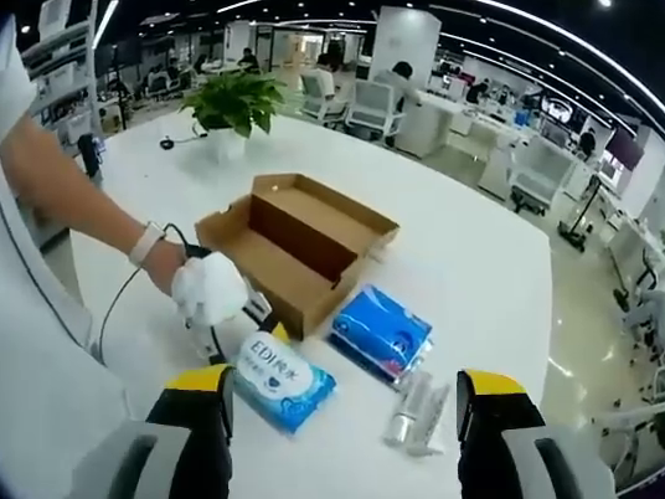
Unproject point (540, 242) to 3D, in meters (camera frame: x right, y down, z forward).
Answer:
(0.740, -0.029, 0.719)

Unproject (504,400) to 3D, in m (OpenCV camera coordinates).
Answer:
(0.063, 0.055, 0.068)

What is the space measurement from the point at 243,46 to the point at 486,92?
517.7 centimetres

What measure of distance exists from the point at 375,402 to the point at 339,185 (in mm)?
619

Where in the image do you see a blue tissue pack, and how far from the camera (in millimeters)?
(382, 330), 371 millimeters

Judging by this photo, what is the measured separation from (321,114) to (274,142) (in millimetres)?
1832

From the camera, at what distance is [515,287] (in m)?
0.55

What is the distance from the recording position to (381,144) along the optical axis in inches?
112.40

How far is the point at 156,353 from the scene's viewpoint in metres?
0.35

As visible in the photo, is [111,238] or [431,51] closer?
[111,238]

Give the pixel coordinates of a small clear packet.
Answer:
[413,411]

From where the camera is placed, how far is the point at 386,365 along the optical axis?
13.89 inches

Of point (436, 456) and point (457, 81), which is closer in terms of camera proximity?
point (436, 456)

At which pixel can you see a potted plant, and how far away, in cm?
(231, 104), 70.7 cm

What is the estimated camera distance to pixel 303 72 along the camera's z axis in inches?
91.88

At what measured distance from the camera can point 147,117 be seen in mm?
3503

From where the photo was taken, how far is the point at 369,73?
4.48m

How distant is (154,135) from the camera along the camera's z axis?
1.09m

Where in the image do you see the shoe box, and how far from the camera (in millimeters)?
[292,243], 530 millimeters

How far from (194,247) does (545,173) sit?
7.503ft

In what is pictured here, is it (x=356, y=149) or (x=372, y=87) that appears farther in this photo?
(x=372, y=87)
